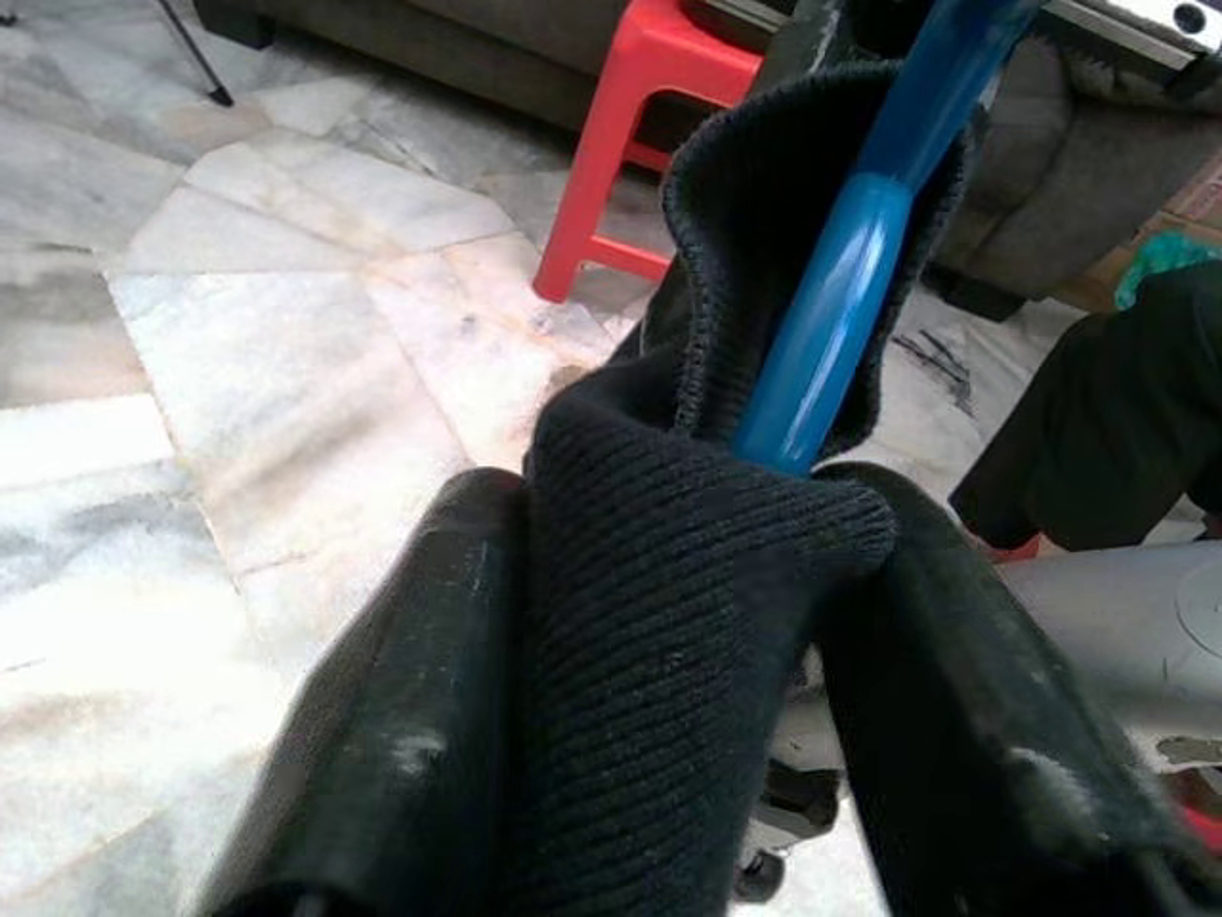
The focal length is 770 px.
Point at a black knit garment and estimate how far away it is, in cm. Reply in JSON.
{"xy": [690, 564], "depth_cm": 6.2}
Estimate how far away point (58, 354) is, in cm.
90.5
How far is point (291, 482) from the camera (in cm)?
89.1
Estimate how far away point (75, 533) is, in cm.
79.1
